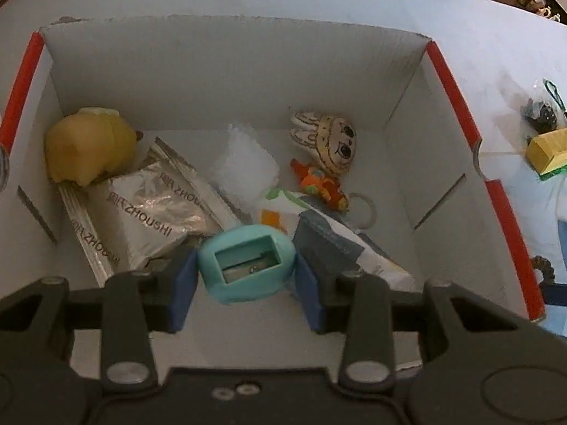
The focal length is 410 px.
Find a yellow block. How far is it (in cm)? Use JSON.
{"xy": [553, 149], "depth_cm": 32.4}
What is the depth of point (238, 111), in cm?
30.3
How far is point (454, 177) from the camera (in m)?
0.231
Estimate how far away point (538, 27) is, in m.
0.515
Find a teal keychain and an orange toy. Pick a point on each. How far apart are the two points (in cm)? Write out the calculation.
Teal keychain: pixel (247, 262), depth ~ 13.2 cm
Orange toy: pixel (314, 181), depth ~ 27.3 cm
Offset across the image ~ 4.7 cm
Depth offset = 27.3 - 13.2 = 14.1 cm
Distance = sqrt(offset across the image**2 + depth offset**2) = sqrt(4.7**2 + 14.1**2) = 14.9 cm
